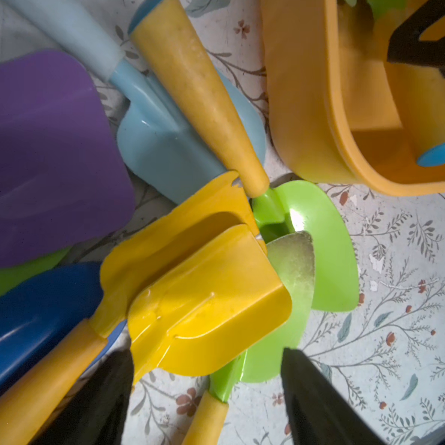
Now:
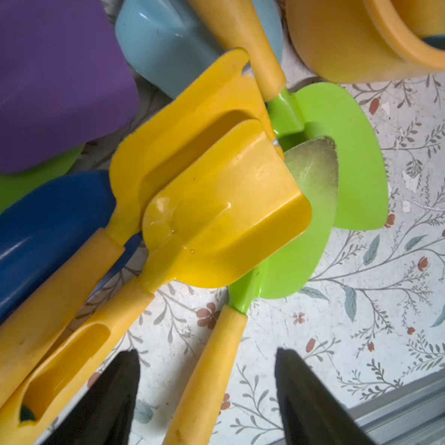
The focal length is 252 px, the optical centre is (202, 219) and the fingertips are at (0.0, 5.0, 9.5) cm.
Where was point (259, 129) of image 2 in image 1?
[246, 230]
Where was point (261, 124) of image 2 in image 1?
[248, 225]
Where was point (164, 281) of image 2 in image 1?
[146, 368]
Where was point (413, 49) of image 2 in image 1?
[375, 182]
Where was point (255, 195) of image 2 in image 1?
[239, 285]
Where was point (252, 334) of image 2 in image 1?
[232, 419]
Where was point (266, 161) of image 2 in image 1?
[251, 257]
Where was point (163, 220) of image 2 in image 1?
[149, 308]
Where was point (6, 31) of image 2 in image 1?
[15, 137]
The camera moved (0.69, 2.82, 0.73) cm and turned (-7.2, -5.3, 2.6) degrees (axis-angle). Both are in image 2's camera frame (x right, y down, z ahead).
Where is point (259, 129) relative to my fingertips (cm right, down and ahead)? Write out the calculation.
In image 1: (246, 230)
Lens distortion: small, but non-square pixels can throw off triangulation
Depth: about 12.3 cm
Right of the camera: about 2.8 cm
Down from the camera: about -4.1 cm
From the fingertips = (right, down, depth) - fingertips = (2.8, -4.1, 12.3) - (0.0, 5.0, 9.5) = (2.8, -9.1, 2.8) cm
Between the fingers? no
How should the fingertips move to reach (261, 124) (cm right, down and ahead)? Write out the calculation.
In image 1: (248, 225)
Lens distortion: small, but non-square pixels can throw off triangulation
Depth: about 12.3 cm
Right of the camera: about 2.9 cm
Down from the camera: about -4.4 cm
From the fingertips = (right, down, depth) - fingertips = (2.9, -4.4, 12.3) - (0.0, 5.0, 9.5) = (2.9, -9.4, 2.8) cm
Between the fingers? no
